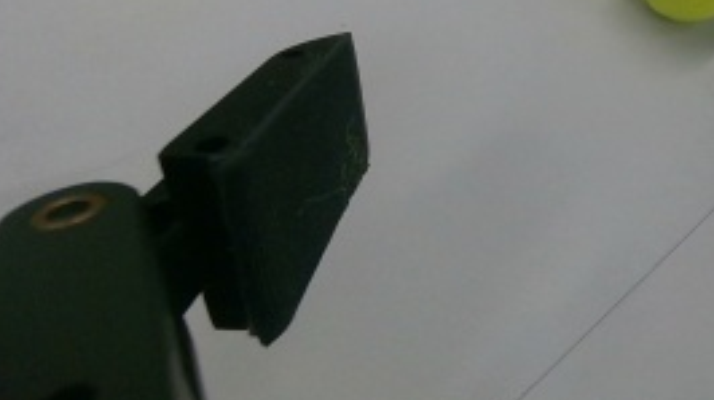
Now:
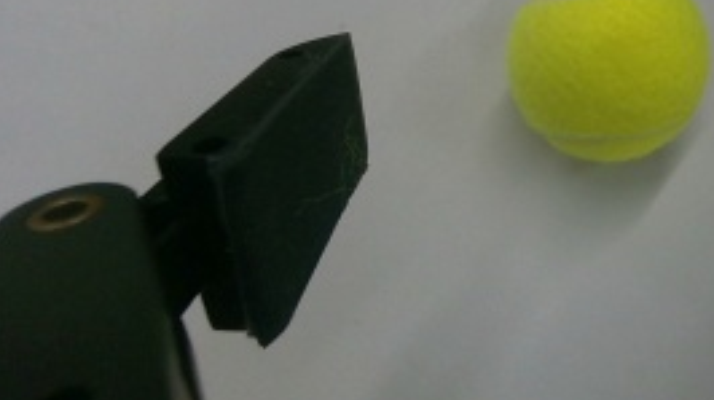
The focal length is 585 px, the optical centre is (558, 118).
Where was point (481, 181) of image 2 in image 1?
[604, 26]
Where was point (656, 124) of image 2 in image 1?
out of view
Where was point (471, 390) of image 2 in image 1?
[596, 127]
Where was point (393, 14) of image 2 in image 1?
out of view
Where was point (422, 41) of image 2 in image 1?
out of view
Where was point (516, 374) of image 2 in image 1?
[624, 125]
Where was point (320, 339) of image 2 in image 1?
[503, 85]
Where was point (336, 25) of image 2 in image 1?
out of view
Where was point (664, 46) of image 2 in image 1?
out of view
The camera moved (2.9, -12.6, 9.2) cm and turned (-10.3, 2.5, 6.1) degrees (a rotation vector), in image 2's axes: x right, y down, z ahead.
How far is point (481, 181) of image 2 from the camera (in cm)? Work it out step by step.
Match in image 1: (604, 26)
Lens distortion: small
Corrected for the turn = (604, 26) rotated by (10.3, -2.5, -6.1) degrees = (564, -89)
Disparity in y = -89 - 181 = -270 px
Pixels from centre = -89 - 118 = -207 px
Depth = (focal length * move down - pixels from centre * move ahead) / disparity = (585 * (-12.6) - (-207) * 9.2) / (-270) = (-7371 - (-1904.4)) / (-270) = -5466.6 / (-270) = 20.2 cm
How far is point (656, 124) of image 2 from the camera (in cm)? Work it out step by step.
Match in image 1: out of view, so can't triangulate
Depth by eye ≈ 17.5 cm
